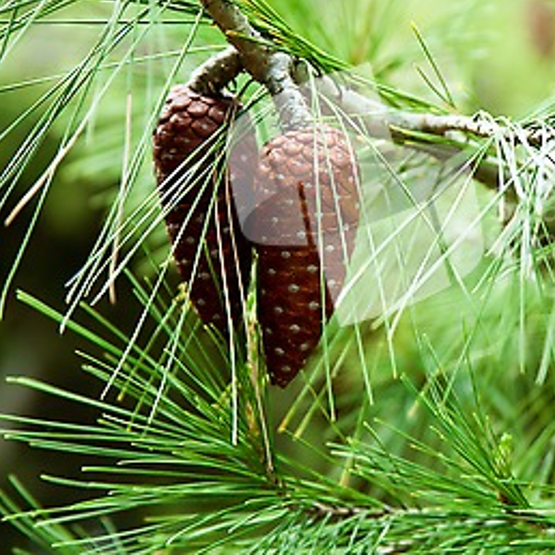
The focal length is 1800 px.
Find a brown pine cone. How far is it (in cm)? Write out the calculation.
Position in the image: (302, 239)
Edge pixels: (282, 386), (319, 123)
Span in the image = √((319 - 282)² + (386 - 123)²) = 266 px
Real span ≈ 8.3 cm
Distance from the camera = focal length × real span / span in the image = 1800 × 8.3 / 266 = 56.2 cm
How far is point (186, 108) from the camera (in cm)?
57.6
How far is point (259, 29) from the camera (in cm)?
58.1
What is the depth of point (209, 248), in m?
0.578
